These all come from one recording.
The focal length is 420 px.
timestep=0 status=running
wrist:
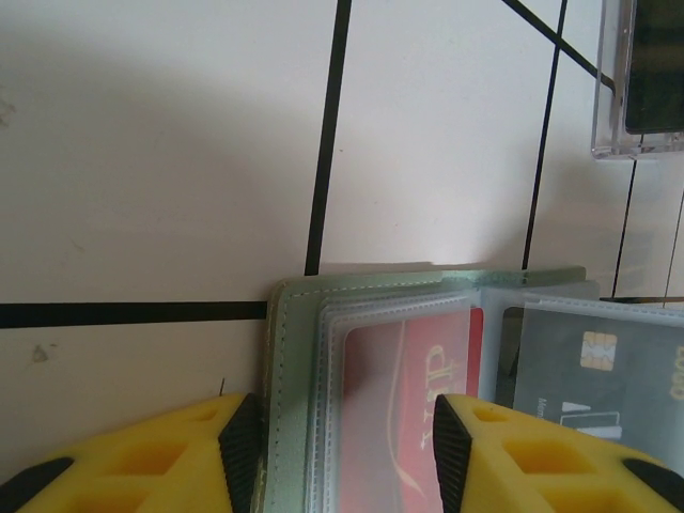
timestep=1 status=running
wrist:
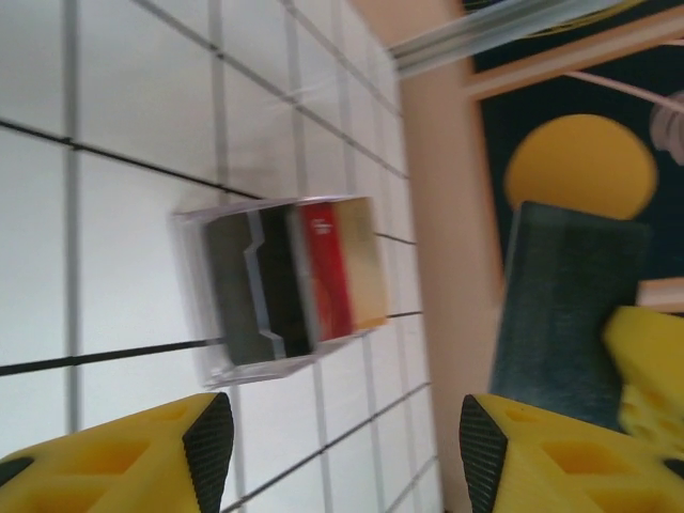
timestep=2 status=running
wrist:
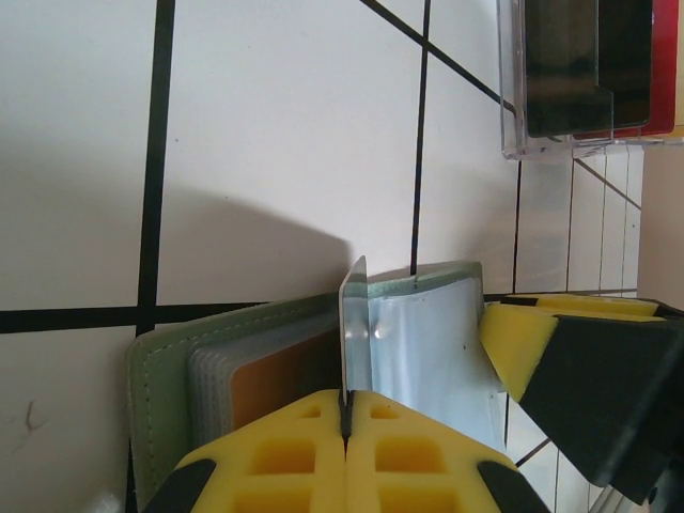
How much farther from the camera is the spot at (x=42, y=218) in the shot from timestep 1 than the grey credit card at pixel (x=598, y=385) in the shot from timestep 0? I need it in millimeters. 68 millimetres.
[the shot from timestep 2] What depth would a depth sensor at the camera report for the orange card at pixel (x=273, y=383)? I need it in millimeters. Roughly 99 millimetres.
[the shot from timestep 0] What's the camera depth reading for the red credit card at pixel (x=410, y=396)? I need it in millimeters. Roughly 113 millimetres.
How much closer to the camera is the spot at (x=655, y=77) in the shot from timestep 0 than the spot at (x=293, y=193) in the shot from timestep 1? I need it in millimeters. 186 millimetres.
